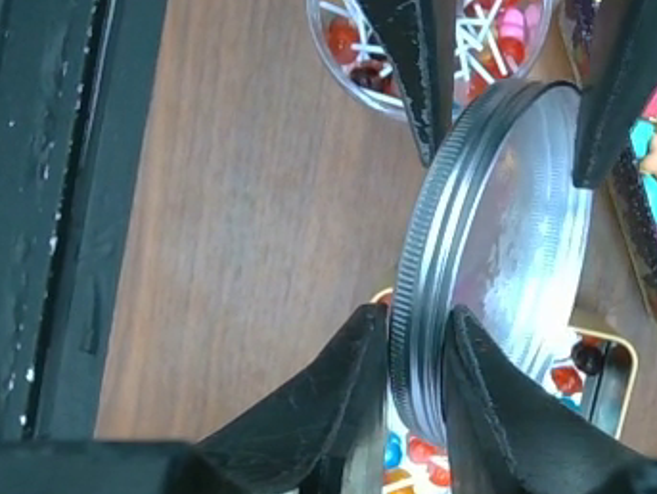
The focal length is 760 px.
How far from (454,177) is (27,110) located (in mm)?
285

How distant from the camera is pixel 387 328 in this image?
0.474 ft

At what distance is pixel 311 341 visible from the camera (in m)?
0.369

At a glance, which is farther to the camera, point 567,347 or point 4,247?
point 4,247

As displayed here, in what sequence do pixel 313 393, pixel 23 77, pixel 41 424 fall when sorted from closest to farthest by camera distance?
1. pixel 313 393
2. pixel 23 77
3. pixel 41 424

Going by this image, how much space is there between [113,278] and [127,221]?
29 millimetres

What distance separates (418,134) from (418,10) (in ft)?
0.129

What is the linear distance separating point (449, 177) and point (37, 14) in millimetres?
287

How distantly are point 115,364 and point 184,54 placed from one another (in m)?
0.154

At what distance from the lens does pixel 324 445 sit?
8.3 centimetres

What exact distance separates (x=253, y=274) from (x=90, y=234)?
0.082 m

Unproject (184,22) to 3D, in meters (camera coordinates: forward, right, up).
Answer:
(0.359, -0.066, 0.105)

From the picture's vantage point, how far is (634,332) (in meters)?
0.346

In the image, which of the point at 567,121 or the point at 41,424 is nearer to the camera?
the point at 567,121

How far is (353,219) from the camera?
1.178ft

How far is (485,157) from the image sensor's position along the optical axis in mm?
146

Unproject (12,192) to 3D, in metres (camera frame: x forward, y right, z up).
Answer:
(0.378, -0.149, 0.026)

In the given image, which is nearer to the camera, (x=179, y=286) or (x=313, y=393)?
(x=313, y=393)

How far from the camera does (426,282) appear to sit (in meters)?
0.143

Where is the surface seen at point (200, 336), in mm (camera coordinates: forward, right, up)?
(377, -61, -43)

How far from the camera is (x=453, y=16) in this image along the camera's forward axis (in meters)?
0.141

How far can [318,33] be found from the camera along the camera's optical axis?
0.898ft

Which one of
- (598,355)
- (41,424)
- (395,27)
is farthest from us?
(41,424)
